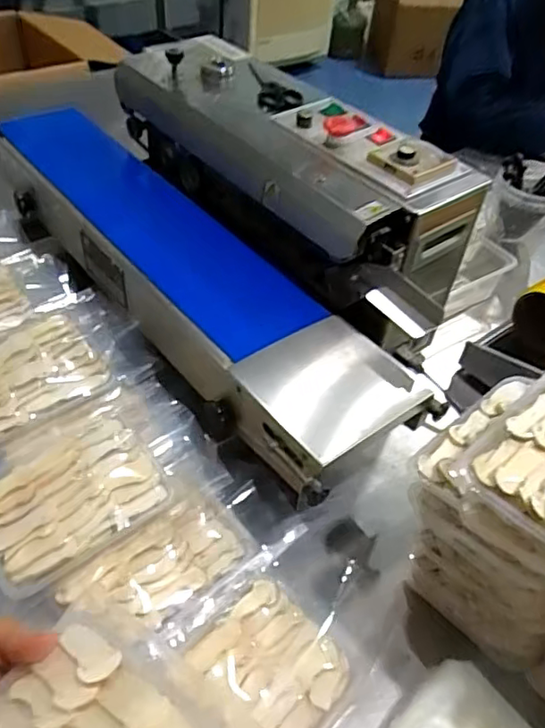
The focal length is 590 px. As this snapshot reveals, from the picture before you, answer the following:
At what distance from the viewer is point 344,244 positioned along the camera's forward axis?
2.080ft

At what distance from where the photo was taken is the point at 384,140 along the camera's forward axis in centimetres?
73.6

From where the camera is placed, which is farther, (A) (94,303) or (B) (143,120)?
(B) (143,120)

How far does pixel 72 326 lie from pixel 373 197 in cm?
38.4

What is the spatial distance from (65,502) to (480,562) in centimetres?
38.5

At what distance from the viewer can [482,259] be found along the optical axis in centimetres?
104.3

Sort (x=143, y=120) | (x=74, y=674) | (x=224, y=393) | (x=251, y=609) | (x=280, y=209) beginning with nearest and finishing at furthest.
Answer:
(x=74, y=674)
(x=251, y=609)
(x=224, y=393)
(x=280, y=209)
(x=143, y=120)

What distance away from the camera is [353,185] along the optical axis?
64.9cm

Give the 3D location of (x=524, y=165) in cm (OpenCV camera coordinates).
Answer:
(41.0, -32.3, 99.1)

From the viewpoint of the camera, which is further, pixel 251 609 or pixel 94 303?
pixel 94 303

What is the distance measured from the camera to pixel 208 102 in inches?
32.44

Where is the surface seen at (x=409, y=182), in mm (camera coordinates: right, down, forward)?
(148, -197, 653)

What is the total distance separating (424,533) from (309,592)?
0.416 ft

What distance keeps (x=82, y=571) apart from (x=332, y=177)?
0.483 m

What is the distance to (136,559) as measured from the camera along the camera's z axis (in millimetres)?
563

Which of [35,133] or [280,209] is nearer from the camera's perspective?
[280,209]

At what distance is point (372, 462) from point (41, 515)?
37.5 cm

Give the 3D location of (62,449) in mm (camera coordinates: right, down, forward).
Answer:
(-220, 90, 604)

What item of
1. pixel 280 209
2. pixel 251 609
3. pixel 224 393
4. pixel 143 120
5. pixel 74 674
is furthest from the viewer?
pixel 143 120

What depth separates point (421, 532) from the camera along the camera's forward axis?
569 millimetres

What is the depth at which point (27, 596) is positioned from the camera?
1.718 ft

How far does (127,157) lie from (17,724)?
78.4cm

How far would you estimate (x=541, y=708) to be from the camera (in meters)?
0.530
